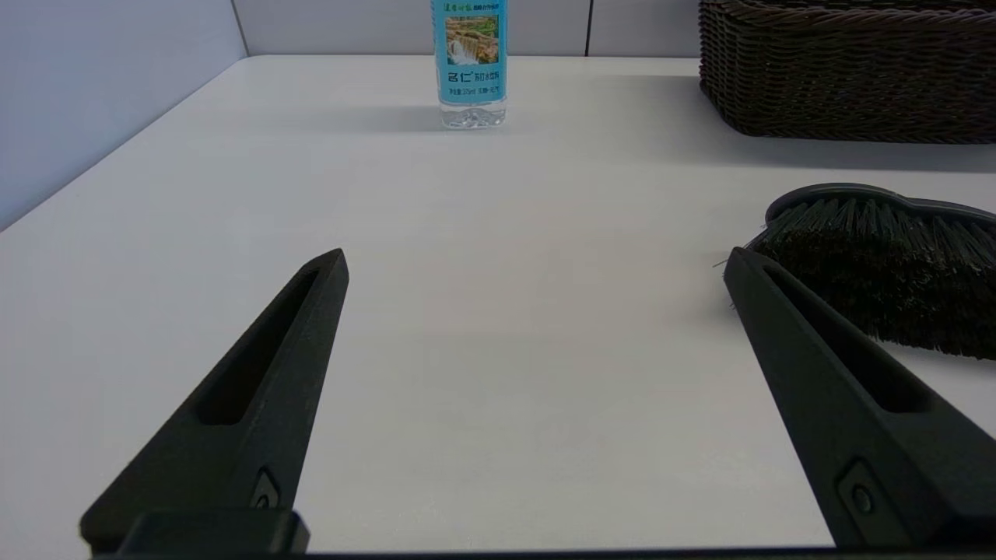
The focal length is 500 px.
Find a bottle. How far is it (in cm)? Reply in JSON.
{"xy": [464, 98], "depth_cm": 41.2}
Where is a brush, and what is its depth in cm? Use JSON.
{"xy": [890, 253], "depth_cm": 22.0}
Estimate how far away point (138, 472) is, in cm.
6.5
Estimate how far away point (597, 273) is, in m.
0.28
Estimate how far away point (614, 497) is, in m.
0.18
